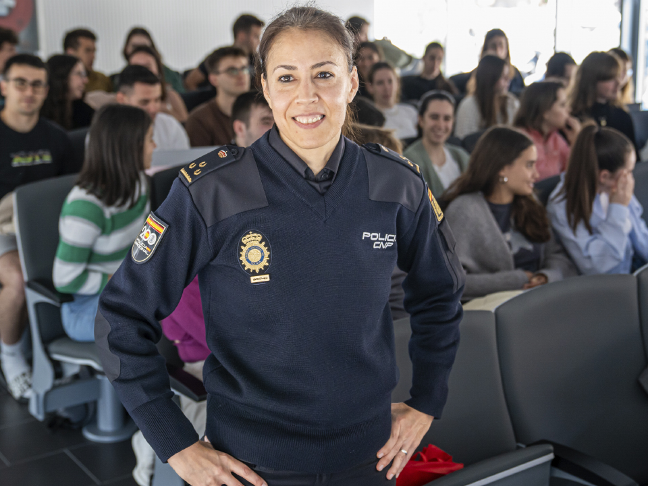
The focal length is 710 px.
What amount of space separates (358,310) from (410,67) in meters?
7.82

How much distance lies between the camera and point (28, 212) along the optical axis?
8.56 feet

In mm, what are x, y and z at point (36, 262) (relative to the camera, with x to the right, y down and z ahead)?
(-1039, 72, 2597)

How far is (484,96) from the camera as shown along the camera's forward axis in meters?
4.62

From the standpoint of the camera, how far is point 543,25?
8.59 meters

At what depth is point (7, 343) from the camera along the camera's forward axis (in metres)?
2.96

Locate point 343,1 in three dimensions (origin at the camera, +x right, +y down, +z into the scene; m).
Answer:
(0.25, -3.03, 8.89)

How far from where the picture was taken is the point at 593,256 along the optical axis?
9.04 feet

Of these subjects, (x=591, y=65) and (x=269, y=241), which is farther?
(x=591, y=65)

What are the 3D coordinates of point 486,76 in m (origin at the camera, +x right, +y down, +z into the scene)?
(1.05, -1.08, 4.58)

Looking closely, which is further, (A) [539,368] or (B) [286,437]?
(A) [539,368]

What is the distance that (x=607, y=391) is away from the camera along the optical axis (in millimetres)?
1905

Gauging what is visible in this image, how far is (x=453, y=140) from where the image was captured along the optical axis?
4.29m

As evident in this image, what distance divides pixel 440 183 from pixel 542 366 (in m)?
1.79

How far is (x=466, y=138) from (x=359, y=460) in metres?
3.34

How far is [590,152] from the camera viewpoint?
9.16 ft

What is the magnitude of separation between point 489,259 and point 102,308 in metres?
1.81

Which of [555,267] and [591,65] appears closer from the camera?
[555,267]

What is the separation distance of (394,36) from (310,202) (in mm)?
8225

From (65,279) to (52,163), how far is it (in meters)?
1.20

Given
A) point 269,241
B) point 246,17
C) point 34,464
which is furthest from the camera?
point 246,17

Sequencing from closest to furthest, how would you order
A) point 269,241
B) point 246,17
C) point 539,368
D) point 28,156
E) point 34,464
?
point 269,241, point 539,368, point 34,464, point 28,156, point 246,17

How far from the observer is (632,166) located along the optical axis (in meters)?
2.82
